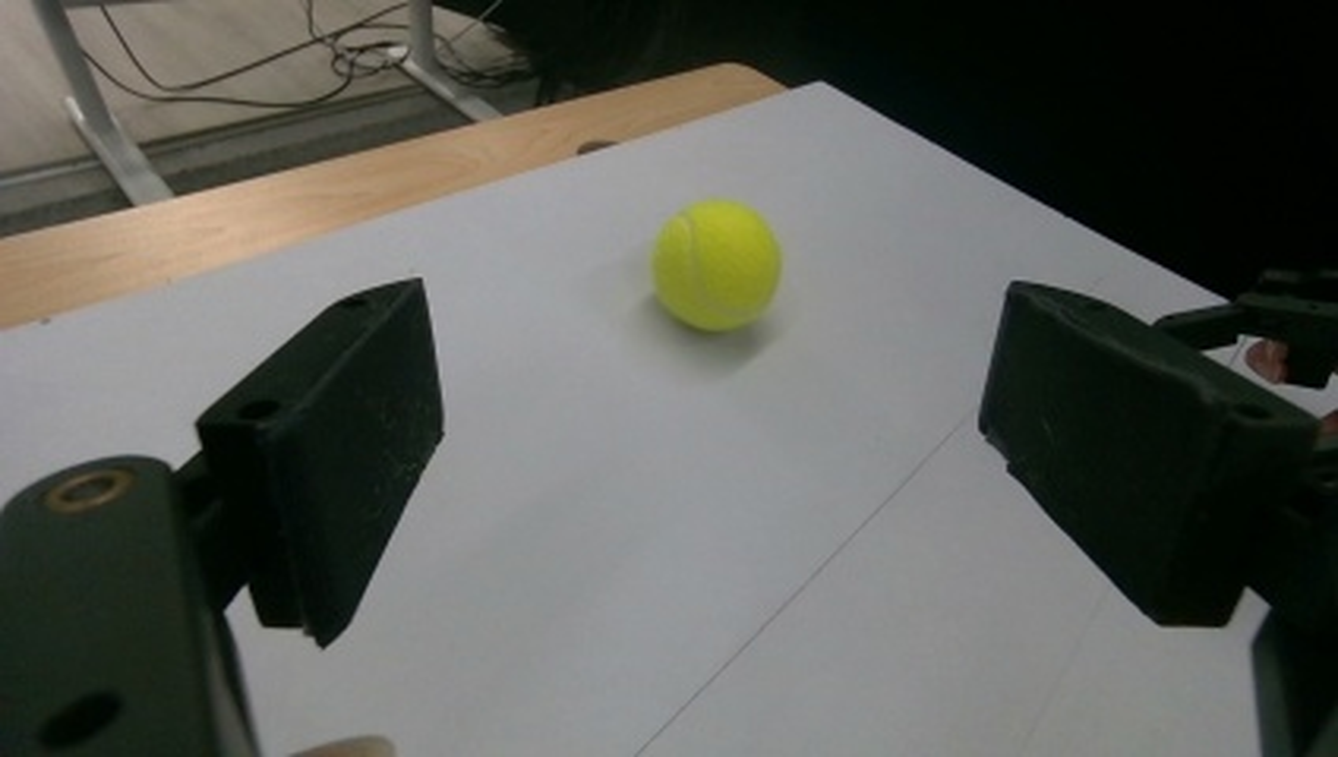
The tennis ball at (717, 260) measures 6.4 cm across.
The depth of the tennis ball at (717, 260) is 32.6 cm.
